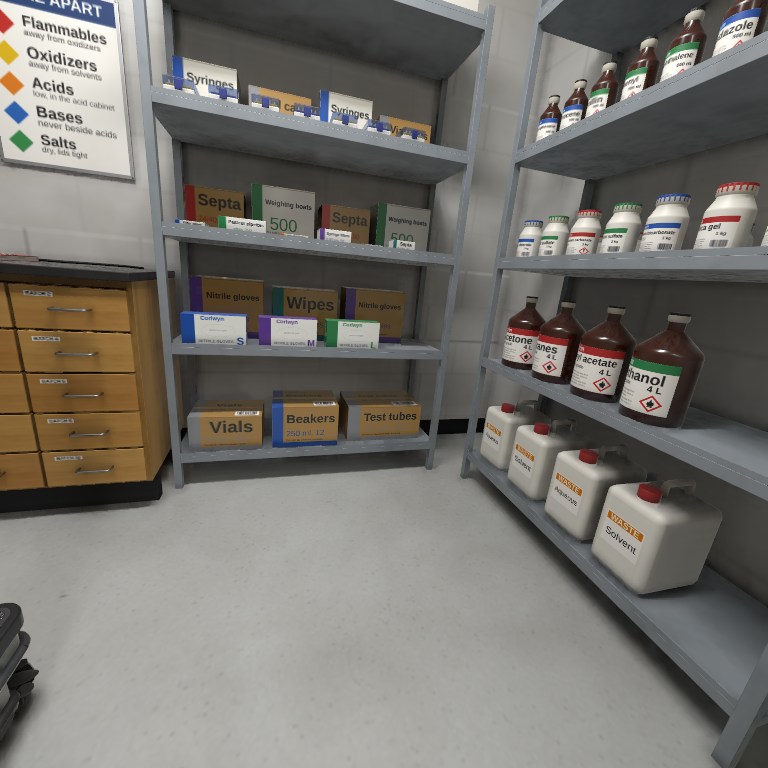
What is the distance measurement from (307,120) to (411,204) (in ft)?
2.364

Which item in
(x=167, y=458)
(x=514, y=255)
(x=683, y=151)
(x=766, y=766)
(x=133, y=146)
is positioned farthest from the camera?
(x=514, y=255)

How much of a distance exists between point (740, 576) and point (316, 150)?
2092mm

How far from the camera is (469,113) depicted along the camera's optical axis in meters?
1.837

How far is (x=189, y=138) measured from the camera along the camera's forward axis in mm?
1489

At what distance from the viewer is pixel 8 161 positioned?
1.410 meters

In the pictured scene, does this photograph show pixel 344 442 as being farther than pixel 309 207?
Yes

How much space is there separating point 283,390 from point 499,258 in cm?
119.0

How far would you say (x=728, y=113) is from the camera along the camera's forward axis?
3.054ft

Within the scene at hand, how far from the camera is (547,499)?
133.3cm

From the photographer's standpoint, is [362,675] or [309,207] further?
[309,207]

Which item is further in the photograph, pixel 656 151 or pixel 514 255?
pixel 514 255

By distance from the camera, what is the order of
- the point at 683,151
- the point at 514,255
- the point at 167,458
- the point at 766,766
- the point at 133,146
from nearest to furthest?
the point at 766,766 → the point at 683,151 → the point at 133,146 → the point at 167,458 → the point at 514,255

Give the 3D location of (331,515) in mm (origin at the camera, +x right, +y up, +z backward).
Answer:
(-213, -535, -1476)

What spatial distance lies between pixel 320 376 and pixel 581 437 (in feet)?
4.270

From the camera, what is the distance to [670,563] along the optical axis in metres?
0.995

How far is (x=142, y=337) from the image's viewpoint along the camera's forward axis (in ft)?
4.216

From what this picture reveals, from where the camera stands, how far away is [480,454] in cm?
178.8

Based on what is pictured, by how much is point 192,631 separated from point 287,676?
293 millimetres

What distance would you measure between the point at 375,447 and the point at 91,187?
1650 millimetres

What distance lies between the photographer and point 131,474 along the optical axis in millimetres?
1343

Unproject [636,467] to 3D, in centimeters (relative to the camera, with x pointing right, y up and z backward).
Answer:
(84.1, -27.8, -121.0)

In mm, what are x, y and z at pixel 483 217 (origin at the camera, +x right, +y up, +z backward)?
(552, 924, -2016)
